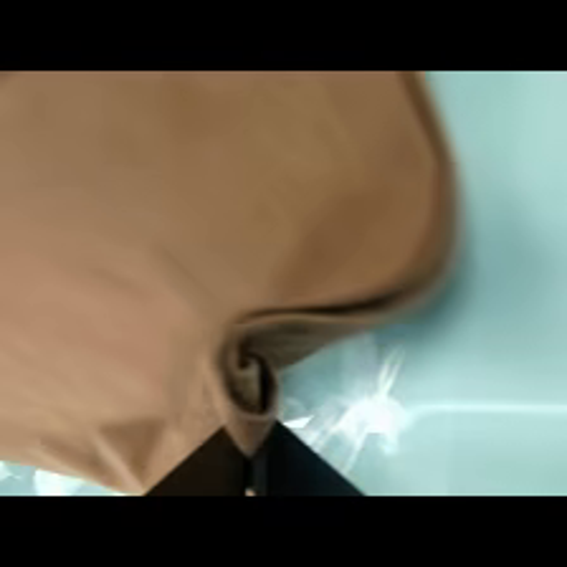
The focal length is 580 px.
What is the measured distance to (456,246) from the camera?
0.149 m

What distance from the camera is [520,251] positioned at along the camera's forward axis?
140 millimetres

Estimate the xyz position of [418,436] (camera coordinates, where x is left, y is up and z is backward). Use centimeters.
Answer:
(-5.5, -3.9, -18.5)

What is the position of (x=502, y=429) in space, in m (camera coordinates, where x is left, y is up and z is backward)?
(-0.073, -0.033, -0.166)

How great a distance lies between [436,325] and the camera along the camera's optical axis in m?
0.163

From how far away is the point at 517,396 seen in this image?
159 millimetres

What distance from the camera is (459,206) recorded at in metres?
0.144

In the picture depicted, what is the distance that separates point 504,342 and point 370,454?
67 millimetres

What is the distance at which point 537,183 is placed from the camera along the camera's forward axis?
13.1cm

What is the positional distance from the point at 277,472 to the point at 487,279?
7.3 cm

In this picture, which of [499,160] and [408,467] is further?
[408,467]

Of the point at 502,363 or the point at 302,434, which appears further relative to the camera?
the point at 302,434

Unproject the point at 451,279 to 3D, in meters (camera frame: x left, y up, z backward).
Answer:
(-0.054, 0.009, -0.154)

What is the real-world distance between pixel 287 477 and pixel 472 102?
97mm

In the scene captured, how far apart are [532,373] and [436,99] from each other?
0.075 meters

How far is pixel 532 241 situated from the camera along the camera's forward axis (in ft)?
0.451

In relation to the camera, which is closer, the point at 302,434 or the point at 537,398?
the point at 537,398

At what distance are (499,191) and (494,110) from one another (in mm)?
18

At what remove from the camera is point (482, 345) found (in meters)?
0.158

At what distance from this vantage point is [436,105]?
0.135 meters
